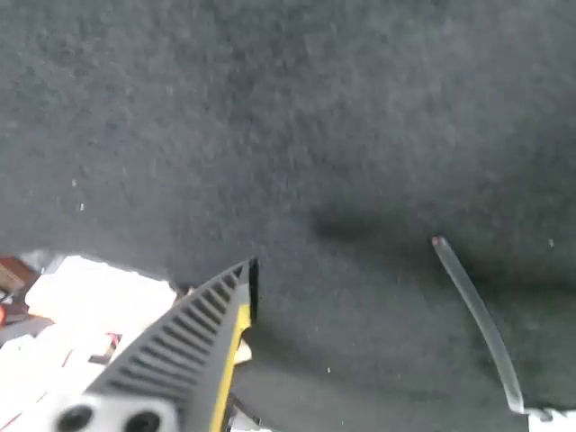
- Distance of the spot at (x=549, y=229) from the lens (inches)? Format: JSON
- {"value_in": 4.7}
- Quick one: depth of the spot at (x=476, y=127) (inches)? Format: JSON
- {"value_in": 4.0}
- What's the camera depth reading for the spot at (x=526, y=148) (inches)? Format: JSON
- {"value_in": 4.0}
